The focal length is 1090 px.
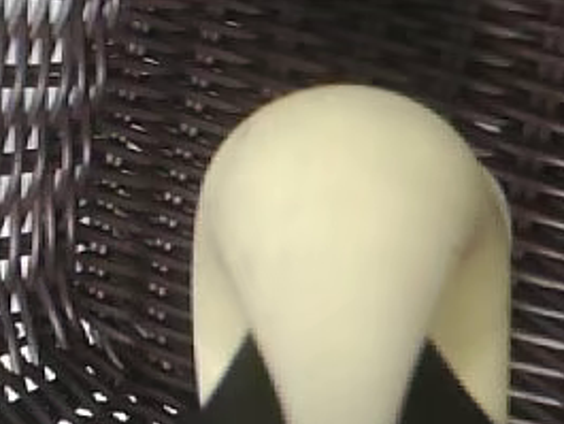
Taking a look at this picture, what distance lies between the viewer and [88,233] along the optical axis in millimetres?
265

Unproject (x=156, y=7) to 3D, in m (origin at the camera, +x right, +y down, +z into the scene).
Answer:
(-0.029, -0.047, 0.251)

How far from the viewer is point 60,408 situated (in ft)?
0.84

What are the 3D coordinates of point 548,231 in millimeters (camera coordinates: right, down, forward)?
(52, 4, 212)

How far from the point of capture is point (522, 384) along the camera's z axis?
0.22 metres

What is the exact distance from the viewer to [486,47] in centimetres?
21.5

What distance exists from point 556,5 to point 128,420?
13.1 centimetres

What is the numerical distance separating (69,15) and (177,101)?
0.03 m

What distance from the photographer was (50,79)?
251 millimetres

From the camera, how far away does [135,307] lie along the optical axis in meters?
0.26

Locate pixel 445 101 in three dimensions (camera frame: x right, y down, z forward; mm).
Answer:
(33, -22, 220)

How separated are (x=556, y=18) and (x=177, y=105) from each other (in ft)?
0.29

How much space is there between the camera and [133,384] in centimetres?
26.1

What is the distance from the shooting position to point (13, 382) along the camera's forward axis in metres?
0.26

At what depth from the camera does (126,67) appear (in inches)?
10.06

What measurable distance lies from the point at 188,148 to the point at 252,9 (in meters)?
0.04

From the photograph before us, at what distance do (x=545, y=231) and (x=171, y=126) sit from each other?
0.09 meters
